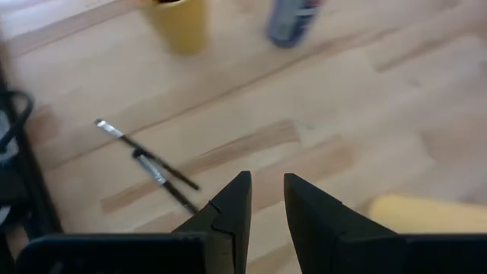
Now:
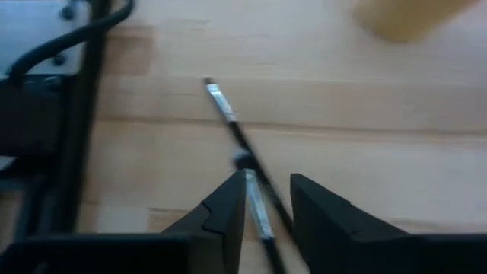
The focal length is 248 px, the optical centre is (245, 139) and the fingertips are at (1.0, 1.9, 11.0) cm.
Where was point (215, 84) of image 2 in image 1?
[102, 120]
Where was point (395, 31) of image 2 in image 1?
[188, 49]
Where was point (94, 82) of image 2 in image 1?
[30, 153]
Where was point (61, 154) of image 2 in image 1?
[33, 198]
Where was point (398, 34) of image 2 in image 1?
[192, 48]
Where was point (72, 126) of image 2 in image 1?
[31, 181]
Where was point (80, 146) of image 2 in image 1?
[41, 190]
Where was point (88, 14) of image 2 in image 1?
[7, 122]
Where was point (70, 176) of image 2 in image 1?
[45, 207]
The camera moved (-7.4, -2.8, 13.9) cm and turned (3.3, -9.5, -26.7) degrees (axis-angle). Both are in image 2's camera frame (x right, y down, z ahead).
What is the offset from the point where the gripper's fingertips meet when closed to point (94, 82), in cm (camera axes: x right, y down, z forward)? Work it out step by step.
In image 1: (30, 153)
Lens distortion: small, but the parallax is too slight for a reliable depth
Depth ≈ 16.3 cm
Right of the camera ≈ -10.1 cm
Down from the camera ≈ -3.8 cm
From the fingertips = (right, down, depth) − fingertips = (-10.1, -3.8, 16.3) − (1.0, 1.9, 11.0) = (-11.1, -5.7, 5.3) cm
Between the fingers? no
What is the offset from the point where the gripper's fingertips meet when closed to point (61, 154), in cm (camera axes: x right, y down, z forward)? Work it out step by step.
In image 1: (33, 198)
Lens distortion: small
Corrected for the turn = (33, 198) rotated by (-3.3, 9.5, 26.7) degrees = (88, 123)
Shift in y = 123 − 154 = -31 px
Pixels from centre = 123 − 139 = -16 px
Depth = (focal length × move down − pixels from centre × move ahead) ÷ shift = (248 × (-2.8) − (-16) × 13.9) ÷ (-31) = (-694.4 − (-222.4)) ÷ (-31) = -472 ÷ (-31) = 15.2 cm
Right of the camera ≈ -11.5 cm
Down from the camera ≈ 1.0 cm
From the fingertips = (right, down, depth) − fingertips = (-11.5, 1.0, 15.2) − (1.0, 1.9, 11.0) = (-12.5, -0.9, 4.2) cm
Between the fingers? no
